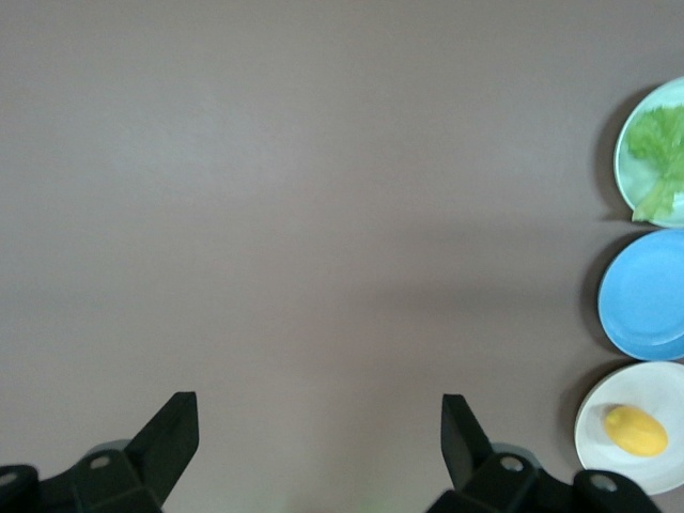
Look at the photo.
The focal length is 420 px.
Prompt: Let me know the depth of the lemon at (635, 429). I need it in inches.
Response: Approximately 23.9 inches

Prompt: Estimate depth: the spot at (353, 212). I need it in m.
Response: Approximately 0.593 meters

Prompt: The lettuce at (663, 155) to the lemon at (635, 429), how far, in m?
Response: Approximately 0.395 meters

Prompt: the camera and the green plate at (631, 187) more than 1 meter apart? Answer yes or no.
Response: No

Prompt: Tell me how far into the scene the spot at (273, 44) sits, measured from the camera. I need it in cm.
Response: Approximately 55.1 centimeters

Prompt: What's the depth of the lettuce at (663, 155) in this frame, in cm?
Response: Approximately 56.4 centimeters

